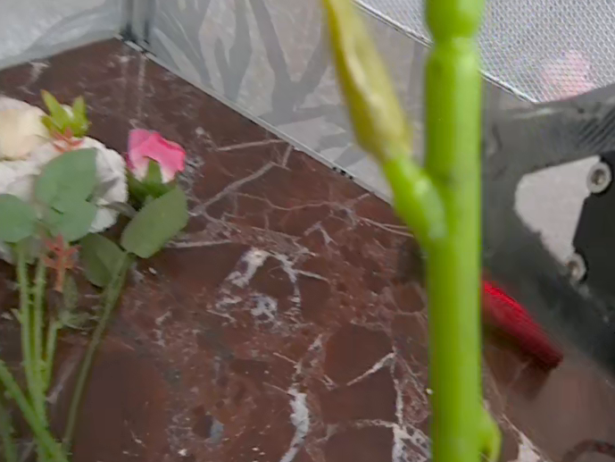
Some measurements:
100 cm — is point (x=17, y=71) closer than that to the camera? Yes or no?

Yes.

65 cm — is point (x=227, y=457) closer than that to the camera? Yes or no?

Yes.

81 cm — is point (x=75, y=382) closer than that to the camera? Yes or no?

Yes.

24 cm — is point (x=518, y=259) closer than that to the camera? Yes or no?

Yes.

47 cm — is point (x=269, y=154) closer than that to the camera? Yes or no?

No.

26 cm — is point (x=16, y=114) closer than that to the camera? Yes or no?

No.

